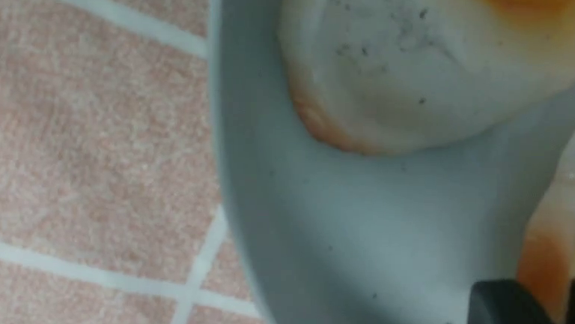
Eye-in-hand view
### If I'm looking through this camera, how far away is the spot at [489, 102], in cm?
11.9 centimetres

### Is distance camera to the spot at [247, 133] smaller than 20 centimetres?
yes

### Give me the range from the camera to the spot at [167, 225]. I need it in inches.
4.4 inches

